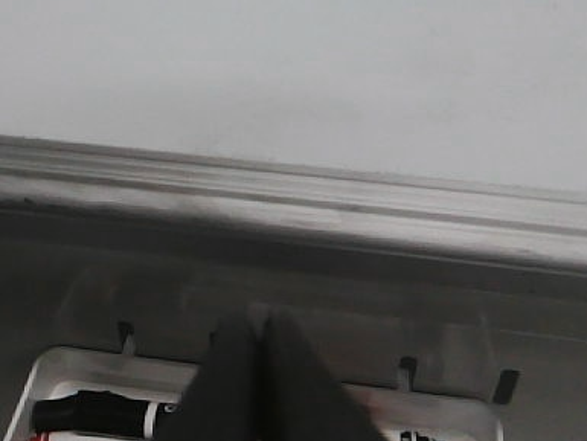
Question: What's the camera depth reading for the point at column 238, row 379 (millimeters)? Reply in plain English.
Answer: The point at column 238, row 379 is at a depth of 93 mm.

Question: Looking at this photo, what's the depth of the point at column 182, row 22 (millimeters)? Reply in plain English.
Answer: The point at column 182, row 22 is at a depth of 205 mm.

Question: Please determine whether the point at column 287, row 6 is closer to the camera than the point at column 337, row 421. Write 1 for yes and 0 for no.
Answer: 0

